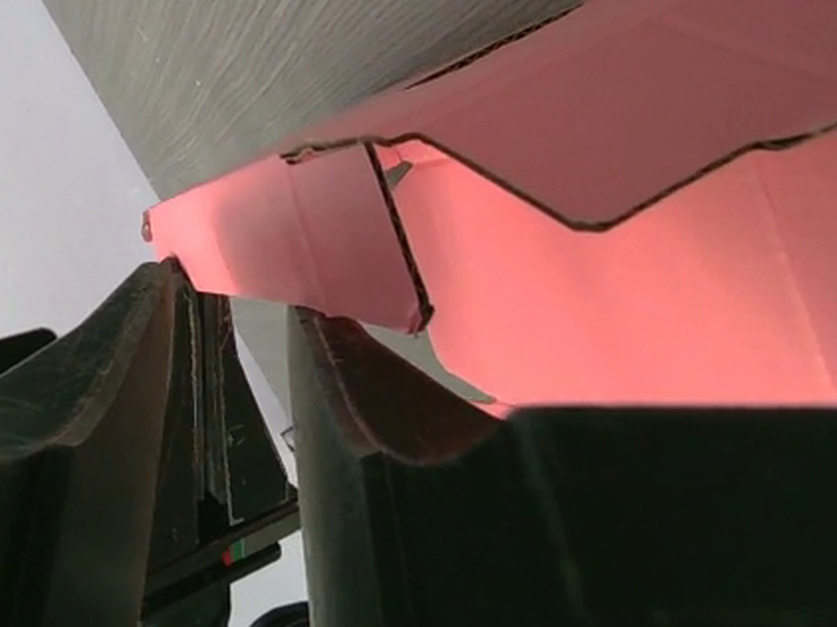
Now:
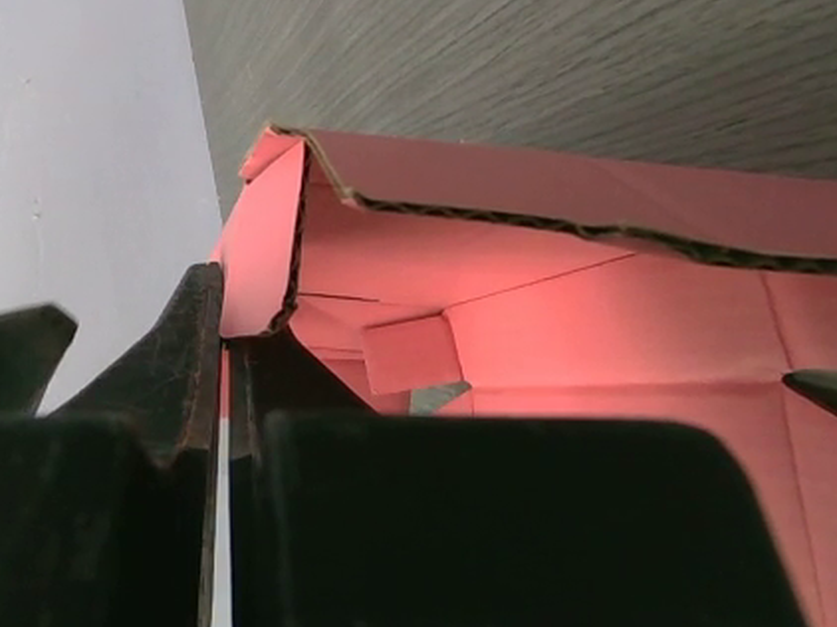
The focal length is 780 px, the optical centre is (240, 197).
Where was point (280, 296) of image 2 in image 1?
moved
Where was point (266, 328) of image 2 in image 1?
on the gripper
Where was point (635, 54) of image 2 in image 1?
out of view
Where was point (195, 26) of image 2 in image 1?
[64, 19]
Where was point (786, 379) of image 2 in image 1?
moved
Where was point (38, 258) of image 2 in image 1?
out of view
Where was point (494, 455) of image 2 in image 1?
on the gripper
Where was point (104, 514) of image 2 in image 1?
on the gripper
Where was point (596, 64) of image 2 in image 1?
out of view
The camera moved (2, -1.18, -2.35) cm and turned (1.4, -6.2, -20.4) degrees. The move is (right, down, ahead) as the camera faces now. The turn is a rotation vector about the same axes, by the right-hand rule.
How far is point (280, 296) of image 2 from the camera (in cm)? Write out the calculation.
Same point in image 1: it moved, so can't triangulate
Depth by eye ≈ 10.2 cm
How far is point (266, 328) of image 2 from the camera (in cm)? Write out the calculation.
Same point in image 1: it moves with the camera, so can't triangulate
Depth by eye ≈ 10.6 cm
